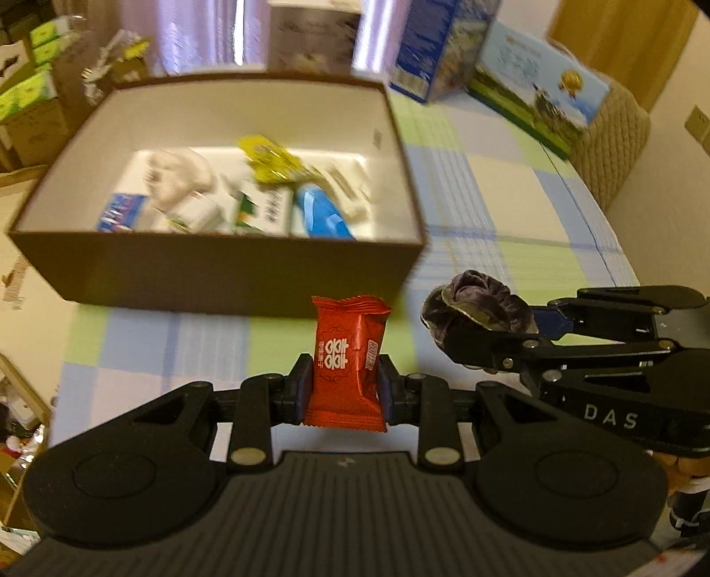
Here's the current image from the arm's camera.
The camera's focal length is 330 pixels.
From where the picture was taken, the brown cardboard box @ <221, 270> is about 20.8 cm away.
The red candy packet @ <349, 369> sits 12.3 cm from the camera.
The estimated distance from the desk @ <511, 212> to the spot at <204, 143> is 41.0 cm.
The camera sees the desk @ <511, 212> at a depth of 40.2 cm.
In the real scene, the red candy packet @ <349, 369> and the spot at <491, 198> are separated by 37.4 cm, point to point.
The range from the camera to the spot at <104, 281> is 21.1 cm.
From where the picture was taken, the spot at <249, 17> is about 97.7 cm away.
